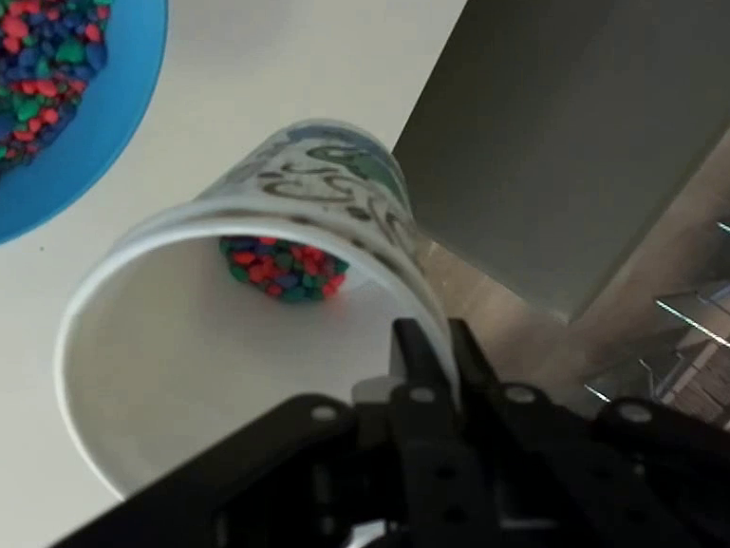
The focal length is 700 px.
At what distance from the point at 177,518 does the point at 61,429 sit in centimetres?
40.3

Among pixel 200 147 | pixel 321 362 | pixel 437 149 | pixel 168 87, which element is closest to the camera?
pixel 321 362

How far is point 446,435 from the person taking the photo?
0.112 metres

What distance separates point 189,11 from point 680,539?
1.005 feet

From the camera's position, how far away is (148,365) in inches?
7.32

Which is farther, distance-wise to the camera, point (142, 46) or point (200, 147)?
point (200, 147)

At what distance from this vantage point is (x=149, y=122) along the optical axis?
34.5cm

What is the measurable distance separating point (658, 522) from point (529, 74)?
0.586m

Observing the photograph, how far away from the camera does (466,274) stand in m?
2.166

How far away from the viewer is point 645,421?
12.1 centimetres

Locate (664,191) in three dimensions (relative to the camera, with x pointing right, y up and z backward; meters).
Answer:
(0.248, 0.069, -0.610)

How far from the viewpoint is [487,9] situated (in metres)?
0.632

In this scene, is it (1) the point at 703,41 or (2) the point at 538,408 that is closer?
(2) the point at 538,408

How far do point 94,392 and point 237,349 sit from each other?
5.8 centimetres

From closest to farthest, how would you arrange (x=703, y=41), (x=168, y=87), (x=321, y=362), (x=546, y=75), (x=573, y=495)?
(x=573, y=495), (x=321, y=362), (x=168, y=87), (x=703, y=41), (x=546, y=75)

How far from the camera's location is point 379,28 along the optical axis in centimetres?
39.9

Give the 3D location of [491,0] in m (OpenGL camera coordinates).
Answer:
(0.109, 0.239, -0.629)

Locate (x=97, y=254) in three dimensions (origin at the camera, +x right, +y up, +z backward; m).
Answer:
(-0.149, 0.011, -0.376)

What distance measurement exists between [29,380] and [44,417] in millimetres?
39

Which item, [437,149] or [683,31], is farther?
[437,149]

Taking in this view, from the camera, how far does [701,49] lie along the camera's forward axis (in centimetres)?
57.3

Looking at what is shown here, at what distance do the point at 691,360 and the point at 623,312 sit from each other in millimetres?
807

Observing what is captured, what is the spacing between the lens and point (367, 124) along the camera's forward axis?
0.442m
